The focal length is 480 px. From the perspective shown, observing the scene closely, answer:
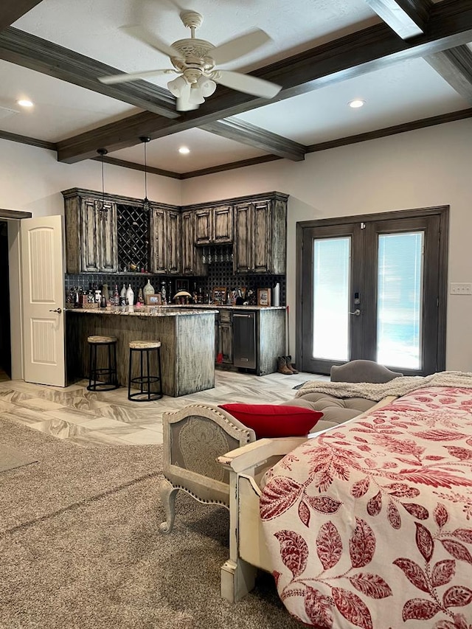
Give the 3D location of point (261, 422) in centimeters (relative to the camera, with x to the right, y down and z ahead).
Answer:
(11, 46, 204)

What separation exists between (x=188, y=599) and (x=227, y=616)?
0.62ft

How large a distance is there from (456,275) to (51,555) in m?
5.01

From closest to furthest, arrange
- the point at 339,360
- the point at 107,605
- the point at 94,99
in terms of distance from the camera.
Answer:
the point at 107,605 → the point at 94,99 → the point at 339,360

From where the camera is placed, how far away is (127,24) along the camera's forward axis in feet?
11.8

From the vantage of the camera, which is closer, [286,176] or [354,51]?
[354,51]

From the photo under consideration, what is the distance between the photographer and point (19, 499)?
110 inches

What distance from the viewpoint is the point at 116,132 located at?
5.81 m

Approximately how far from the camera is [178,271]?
8.20 meters

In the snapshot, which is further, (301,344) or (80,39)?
(301,344)

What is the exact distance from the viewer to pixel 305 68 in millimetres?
4102

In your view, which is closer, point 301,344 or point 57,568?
point 57,568

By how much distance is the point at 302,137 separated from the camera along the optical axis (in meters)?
6.33

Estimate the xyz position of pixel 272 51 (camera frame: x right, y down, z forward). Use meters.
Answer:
(0.31, -2.23, 4.03)

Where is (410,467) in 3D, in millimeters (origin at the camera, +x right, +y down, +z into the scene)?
(567, 496, 1549)

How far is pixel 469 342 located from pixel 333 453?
14.7ft

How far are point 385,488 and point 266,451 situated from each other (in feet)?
1.88

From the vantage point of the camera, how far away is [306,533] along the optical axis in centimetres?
153

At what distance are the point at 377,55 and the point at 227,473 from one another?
11.0 ft

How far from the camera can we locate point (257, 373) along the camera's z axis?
6.77m

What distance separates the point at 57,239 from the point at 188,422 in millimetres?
4538

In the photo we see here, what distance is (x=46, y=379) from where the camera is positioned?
621 cm

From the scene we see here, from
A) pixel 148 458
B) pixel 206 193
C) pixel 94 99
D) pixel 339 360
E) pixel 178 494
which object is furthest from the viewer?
pixel 206 193
